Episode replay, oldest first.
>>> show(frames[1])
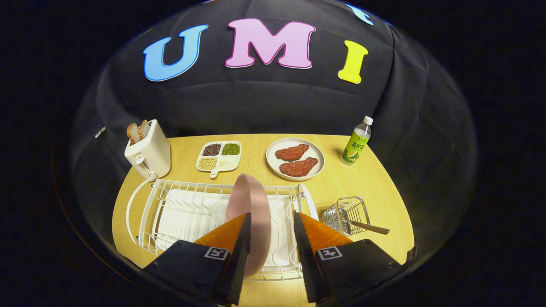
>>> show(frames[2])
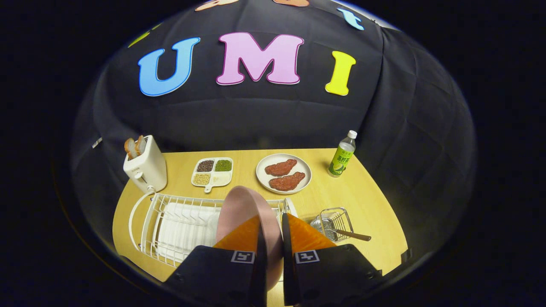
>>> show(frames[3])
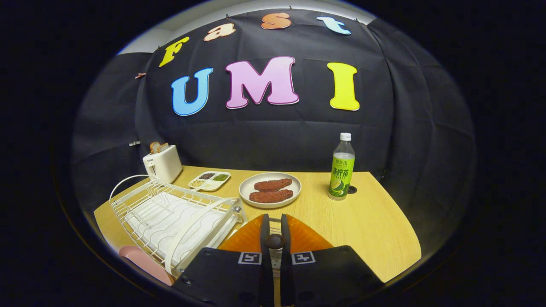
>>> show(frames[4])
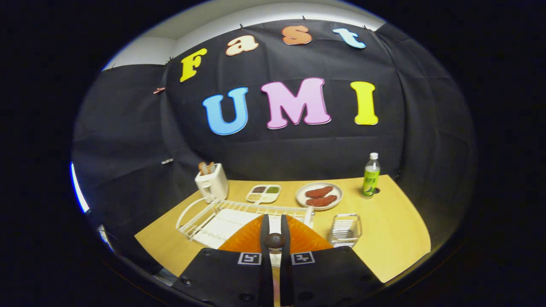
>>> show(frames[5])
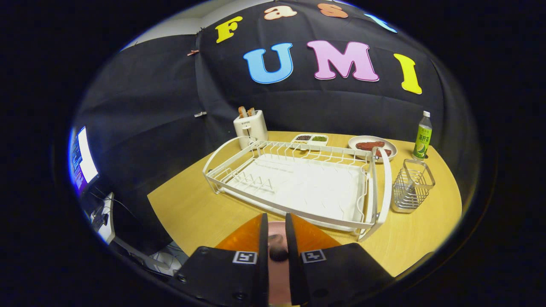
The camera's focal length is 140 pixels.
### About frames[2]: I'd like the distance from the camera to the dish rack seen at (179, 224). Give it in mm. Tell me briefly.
Somewhere near 290 mm.

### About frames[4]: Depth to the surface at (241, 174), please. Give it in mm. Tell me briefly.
I'd estimate 866 mm.

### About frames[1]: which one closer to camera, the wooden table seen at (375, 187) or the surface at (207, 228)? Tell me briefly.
It looks like the surface at (207, 228) is nearer.

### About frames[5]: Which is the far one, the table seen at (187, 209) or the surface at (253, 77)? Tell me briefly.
The farther one is the surface at (253, 77).

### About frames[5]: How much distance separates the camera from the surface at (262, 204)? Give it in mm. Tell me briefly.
The camera is 310 mm from the surface at (262, 204).

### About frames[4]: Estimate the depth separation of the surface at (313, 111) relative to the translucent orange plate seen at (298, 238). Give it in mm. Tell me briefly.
About 583 mm.

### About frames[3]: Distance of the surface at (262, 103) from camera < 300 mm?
no

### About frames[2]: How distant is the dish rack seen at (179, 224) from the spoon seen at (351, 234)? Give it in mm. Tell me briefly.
About 450 mm, straight-line.

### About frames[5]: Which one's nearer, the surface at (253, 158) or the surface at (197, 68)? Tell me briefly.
The surface at (253, 158), it seems.

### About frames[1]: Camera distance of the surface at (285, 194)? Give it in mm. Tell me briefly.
Close to 360 mm.

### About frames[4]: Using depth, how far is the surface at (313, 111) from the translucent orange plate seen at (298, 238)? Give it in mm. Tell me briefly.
Around 705 mm, point to point.

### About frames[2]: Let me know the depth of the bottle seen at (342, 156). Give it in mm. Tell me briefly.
The bottle seen at (342, 156) sits about 442 mm away.

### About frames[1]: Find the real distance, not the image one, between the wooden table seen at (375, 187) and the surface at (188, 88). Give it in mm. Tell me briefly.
826 mm or so.

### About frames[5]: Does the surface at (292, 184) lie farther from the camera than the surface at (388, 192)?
yes

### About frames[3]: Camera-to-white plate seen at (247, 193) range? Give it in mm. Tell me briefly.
I'd estimate 423 mm.

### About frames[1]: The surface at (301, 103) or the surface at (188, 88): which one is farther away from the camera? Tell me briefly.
That's the surface at (301, 103).

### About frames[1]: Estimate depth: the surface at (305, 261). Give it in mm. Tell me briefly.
Estimated at 65 mm.

